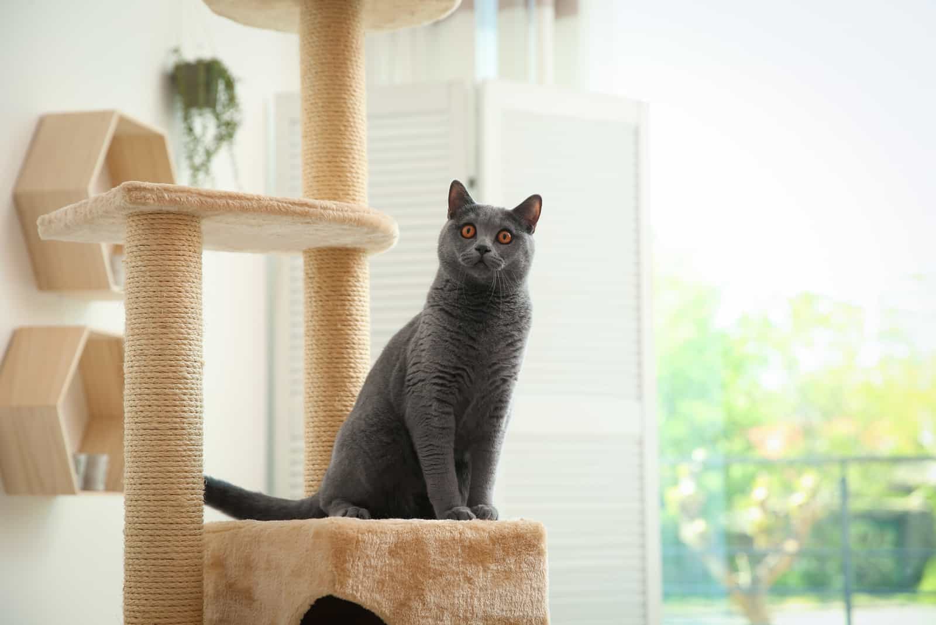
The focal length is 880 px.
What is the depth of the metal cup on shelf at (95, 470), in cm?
185.2
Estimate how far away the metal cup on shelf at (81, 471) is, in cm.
182.5
